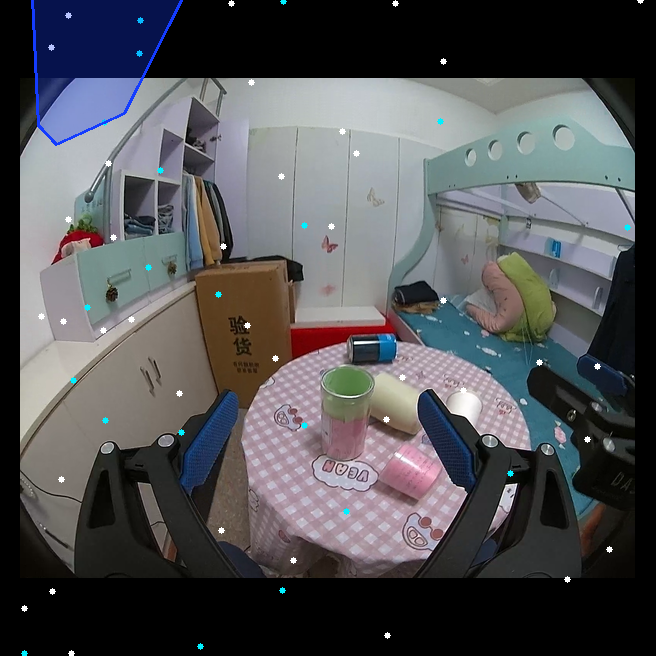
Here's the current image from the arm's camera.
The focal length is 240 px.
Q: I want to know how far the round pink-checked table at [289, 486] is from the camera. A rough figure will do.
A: Approx. 0.27 m
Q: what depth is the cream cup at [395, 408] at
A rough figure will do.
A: Approx. 0.35 m
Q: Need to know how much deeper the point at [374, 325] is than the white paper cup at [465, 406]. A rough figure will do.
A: Approx. 1.28 m
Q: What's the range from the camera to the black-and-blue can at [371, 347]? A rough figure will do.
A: Approx. 0.54 m
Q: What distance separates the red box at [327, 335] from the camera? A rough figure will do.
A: Approx. 1.57 m
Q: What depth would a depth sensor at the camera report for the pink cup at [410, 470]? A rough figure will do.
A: Approx. 0.24 m
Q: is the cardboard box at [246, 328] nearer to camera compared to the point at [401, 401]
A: No
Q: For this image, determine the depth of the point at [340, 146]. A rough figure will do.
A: Approx. 1.41 m
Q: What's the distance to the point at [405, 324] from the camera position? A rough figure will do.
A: Approx. 1.55 m
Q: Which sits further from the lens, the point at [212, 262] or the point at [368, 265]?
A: The point at [368, 265]
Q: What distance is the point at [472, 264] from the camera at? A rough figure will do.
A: Approx. 1.84 m
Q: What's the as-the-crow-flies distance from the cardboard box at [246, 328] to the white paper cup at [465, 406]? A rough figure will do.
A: Approx. 1.05 m
